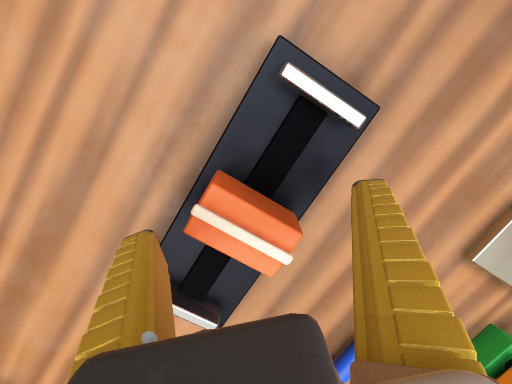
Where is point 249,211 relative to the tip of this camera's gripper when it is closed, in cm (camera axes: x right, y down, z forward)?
(-0.4, -0.8, 0.1)

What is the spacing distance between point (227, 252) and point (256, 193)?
0.157 ft

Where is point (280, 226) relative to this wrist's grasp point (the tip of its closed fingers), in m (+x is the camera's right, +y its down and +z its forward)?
(0.016, 0.002, 0.005)

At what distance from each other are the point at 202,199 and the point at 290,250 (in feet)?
0.221

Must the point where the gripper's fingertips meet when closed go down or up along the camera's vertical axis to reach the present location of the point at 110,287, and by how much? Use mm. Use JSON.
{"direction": "down", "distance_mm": 18}

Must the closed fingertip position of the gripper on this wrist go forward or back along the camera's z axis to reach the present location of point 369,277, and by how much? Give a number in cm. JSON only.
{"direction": "back", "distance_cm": 8.7}

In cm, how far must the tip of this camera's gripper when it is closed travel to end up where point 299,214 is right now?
6.3

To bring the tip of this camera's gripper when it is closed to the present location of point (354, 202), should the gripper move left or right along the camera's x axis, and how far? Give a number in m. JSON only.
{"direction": "right", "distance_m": 0.051}

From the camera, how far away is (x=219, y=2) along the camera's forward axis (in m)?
0.192

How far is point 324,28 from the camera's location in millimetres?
199

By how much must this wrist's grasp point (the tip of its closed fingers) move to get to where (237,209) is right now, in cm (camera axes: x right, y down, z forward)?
(-1.1, -1.0, 0.0)

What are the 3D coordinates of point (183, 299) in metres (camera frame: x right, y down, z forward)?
(-0.062, 0.092, 0.228)

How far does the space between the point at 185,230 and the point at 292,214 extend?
0.261ft

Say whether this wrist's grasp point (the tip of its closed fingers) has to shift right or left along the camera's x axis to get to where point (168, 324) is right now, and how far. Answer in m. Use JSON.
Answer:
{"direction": "left", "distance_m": 0.035}

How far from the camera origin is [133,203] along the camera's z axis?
0.239 m

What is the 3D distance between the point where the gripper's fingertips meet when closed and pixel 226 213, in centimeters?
2.0

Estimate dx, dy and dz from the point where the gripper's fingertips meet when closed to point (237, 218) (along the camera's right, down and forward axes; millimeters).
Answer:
(-12, -4, 2)

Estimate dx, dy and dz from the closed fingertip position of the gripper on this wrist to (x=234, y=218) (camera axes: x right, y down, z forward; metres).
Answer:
(-0.013, -0.004, 0.002)

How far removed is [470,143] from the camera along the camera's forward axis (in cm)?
22.9

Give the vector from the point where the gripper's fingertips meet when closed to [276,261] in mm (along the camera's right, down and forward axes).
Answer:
(14, 26, 13)
